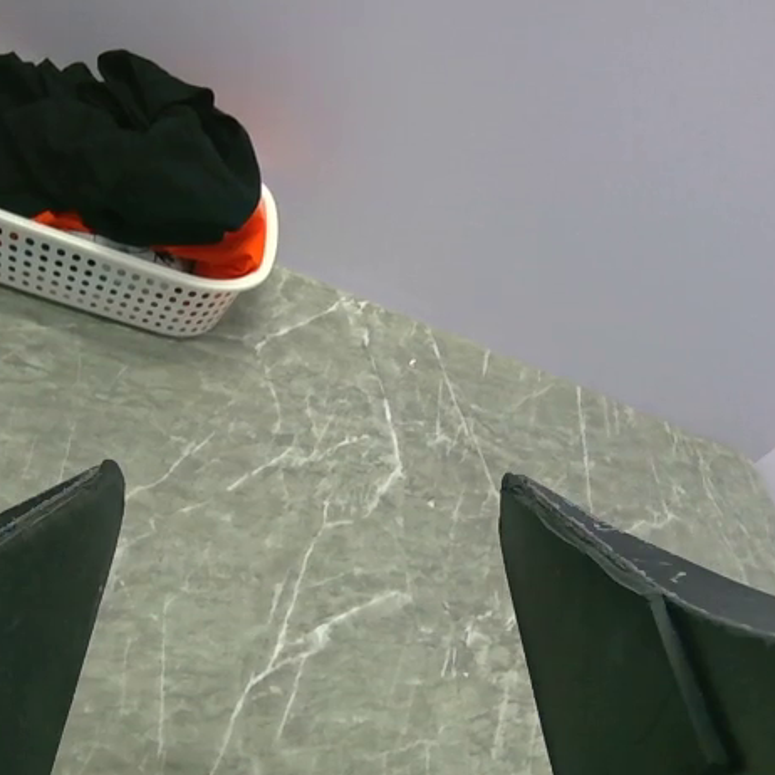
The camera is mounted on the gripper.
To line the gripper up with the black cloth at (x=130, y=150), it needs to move 15 cm left.
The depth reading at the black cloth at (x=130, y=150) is 48 cm.
